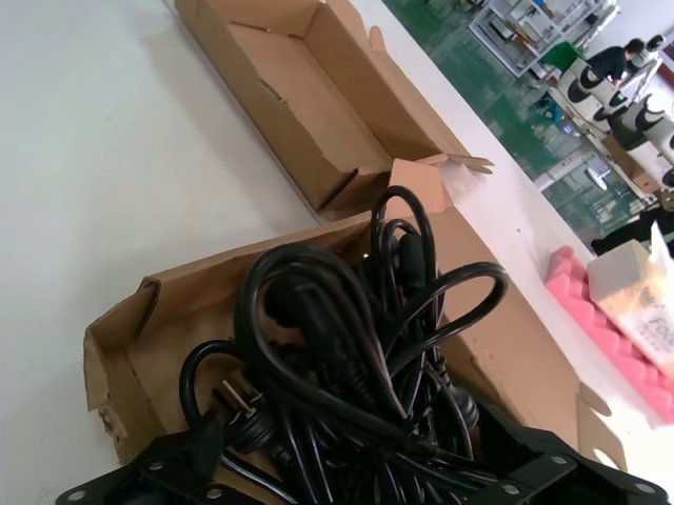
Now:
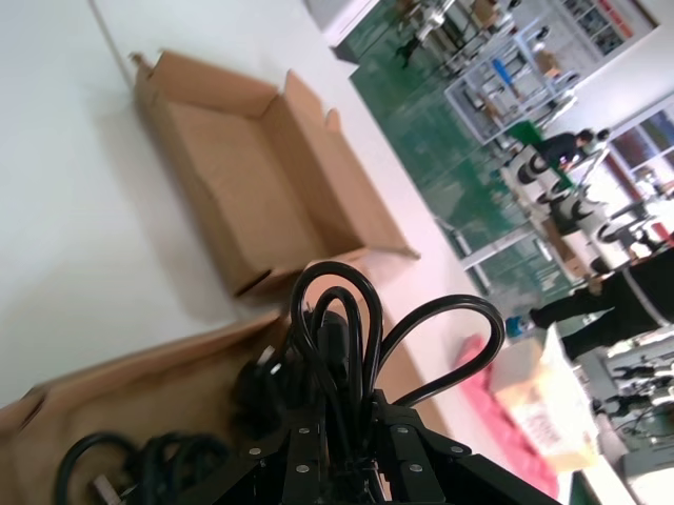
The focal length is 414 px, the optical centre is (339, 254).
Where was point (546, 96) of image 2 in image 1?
[583, 10]
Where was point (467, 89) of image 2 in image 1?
[493, 20]
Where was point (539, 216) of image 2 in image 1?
[598, 134]
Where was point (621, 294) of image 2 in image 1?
out of view
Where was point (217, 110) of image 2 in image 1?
[260, 30]
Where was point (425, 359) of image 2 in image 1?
[518, 274]
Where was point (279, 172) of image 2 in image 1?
[334, 90]
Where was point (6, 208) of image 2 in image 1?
[73, 126]
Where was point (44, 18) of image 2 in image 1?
out of view
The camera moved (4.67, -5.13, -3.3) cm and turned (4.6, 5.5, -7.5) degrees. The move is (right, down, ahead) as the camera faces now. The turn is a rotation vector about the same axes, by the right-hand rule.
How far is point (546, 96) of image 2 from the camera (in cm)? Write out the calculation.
Match in image 1: (583, 10)
Lens distortion: small
With the camera's turn undone = (583, 10) rotated by (-4.6, -5.5, 7.5) degrees = (549, 92)
Disparity in y = 92 - 96 = -4 px, too small to triangulate
Depth ≈ 585.4 cm
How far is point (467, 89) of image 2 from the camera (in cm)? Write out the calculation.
Match in image 1: (493, 20)
Lens distortion: small
With the camera's turn undone = (493, 20) rotated by (-4.6, -5.5, 7.5) degrees = (469, 86)
Disparity in y = 86 - 89 = -3 px, too small to triangulate
Depth ≈ 625.8 cm
